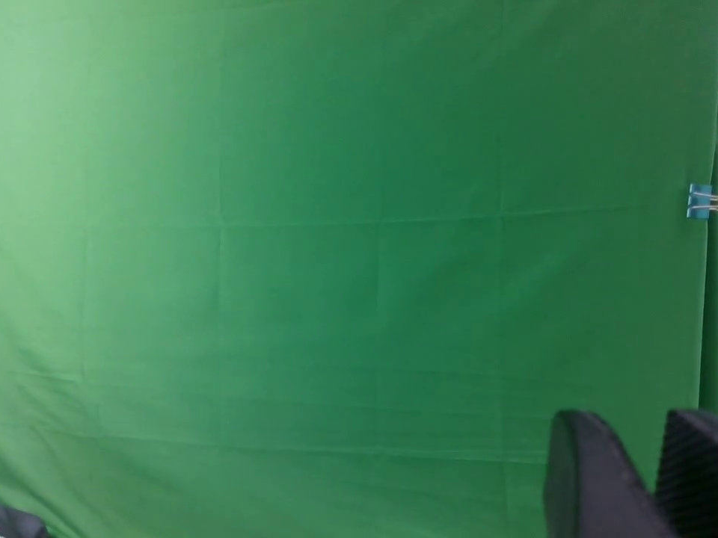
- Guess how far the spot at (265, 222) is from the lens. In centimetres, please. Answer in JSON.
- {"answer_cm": 79.4}
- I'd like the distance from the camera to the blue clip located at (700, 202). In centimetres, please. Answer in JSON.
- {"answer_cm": 65.5}
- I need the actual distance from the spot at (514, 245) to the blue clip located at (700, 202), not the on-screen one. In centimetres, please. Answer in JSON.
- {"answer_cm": 18.2}
